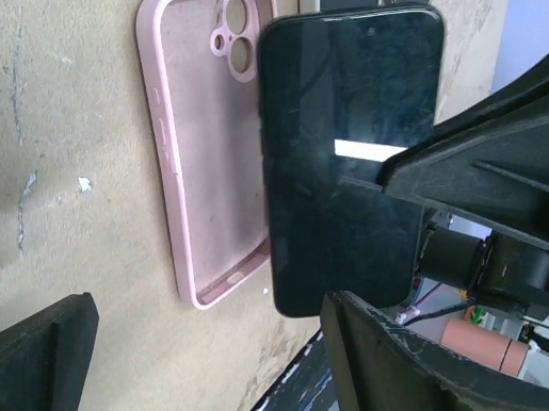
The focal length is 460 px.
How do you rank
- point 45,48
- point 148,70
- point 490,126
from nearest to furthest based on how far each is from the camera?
1. point 45,48
2. point 148,70
3. point 490,126

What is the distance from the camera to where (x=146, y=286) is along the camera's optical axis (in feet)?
0.689

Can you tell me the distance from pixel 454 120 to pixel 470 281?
349mm

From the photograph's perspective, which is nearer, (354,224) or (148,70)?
(148,70)

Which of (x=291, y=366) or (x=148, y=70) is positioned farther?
(x=291, y=366)

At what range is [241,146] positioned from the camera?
0.238m

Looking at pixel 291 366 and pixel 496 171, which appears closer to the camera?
pixel 496 171

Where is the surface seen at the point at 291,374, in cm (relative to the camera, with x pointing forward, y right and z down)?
(37.3, 1.3, 13.9)

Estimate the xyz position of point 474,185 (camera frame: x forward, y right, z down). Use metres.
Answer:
(0.203, 0.085, -0.008)

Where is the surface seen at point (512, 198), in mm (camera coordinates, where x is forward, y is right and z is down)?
(207, 102, -3)

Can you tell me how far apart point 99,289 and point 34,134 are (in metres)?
0.072

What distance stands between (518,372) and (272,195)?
81.7 cm

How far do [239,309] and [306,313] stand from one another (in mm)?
66

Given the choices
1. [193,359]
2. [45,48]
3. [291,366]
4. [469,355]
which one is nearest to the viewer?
[45,48]

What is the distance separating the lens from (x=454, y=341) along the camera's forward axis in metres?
0.894

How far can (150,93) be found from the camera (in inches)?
6.87

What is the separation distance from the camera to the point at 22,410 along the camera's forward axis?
0.090 meters

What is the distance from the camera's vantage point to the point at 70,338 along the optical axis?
11.8 centimetres

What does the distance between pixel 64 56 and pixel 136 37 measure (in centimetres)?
3.1

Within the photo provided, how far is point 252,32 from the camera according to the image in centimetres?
22.3

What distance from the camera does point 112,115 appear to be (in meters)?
0.170

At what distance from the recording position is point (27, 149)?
14.6 cm

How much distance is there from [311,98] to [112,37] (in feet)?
0.254
